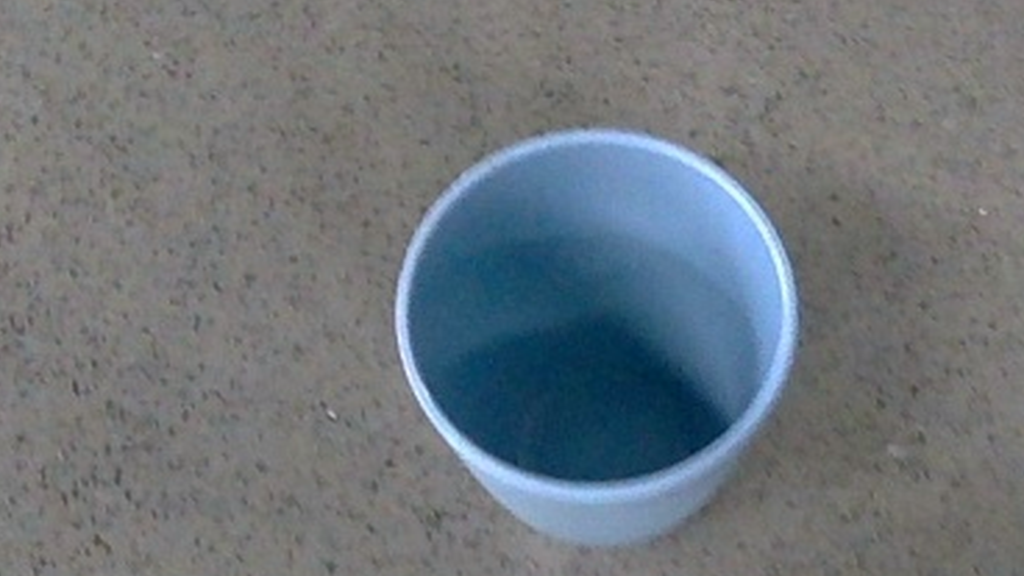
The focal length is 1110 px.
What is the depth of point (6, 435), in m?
0.313
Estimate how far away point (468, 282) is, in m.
0.242
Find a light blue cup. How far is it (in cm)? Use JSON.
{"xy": [594, 307], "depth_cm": 28.4}
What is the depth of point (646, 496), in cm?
20.5
